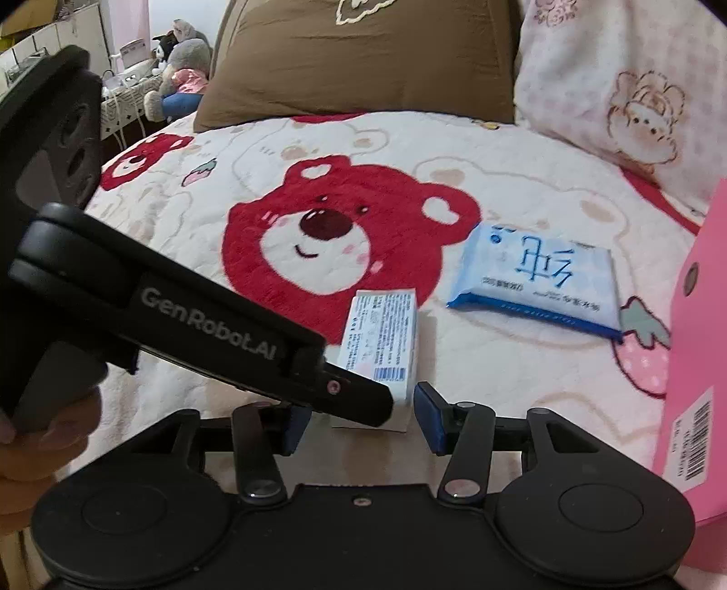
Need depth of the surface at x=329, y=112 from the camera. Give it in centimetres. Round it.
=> 47
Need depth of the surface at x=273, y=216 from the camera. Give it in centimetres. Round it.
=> 31
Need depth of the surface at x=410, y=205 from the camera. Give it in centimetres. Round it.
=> 29
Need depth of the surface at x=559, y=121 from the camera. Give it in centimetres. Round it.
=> 32
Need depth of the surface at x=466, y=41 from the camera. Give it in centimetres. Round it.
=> 33
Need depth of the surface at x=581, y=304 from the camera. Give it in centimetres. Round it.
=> 18
